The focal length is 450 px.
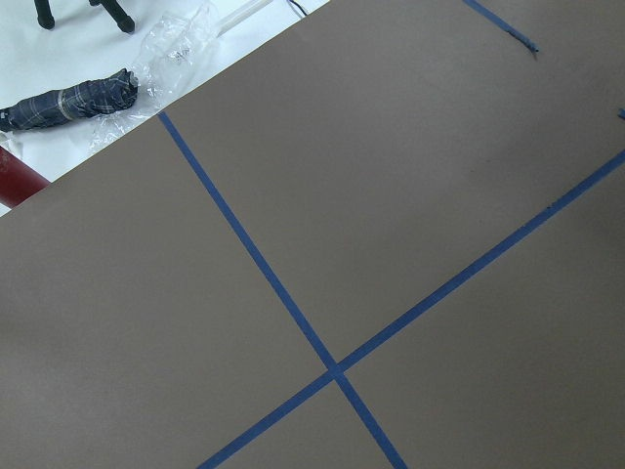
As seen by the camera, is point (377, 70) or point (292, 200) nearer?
point (292, 200)

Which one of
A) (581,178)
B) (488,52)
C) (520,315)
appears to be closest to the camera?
(520,315)

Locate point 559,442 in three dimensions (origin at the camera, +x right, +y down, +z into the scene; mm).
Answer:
(205, 171, 376)

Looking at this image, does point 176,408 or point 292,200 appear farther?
point 292,200

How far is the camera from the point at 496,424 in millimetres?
389

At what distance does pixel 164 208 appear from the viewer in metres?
0.535

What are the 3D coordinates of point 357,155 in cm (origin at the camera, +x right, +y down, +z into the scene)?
(5.1, -9.2, 51.6)

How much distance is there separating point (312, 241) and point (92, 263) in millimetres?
258

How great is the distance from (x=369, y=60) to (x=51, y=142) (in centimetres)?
53.6

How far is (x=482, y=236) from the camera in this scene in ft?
1.492

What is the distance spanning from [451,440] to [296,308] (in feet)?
0.604

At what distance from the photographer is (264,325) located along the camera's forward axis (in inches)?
18.05

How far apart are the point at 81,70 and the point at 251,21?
12.44 inches

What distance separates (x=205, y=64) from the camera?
743 mm

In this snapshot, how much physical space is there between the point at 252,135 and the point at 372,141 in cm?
14.6

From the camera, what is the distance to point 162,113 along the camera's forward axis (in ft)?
1.943

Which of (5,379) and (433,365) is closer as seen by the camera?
(433,365)

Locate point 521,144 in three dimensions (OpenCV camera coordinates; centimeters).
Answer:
(22.4, -10.0, 48.7)

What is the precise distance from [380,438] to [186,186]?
13.70 inches

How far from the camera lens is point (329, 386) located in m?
0.425

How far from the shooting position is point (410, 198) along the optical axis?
0.484 meters

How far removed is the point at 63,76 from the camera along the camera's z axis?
80.8 cm

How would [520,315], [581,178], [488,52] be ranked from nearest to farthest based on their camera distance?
1. [520,315]
2. [581,178]
3. [488,52]
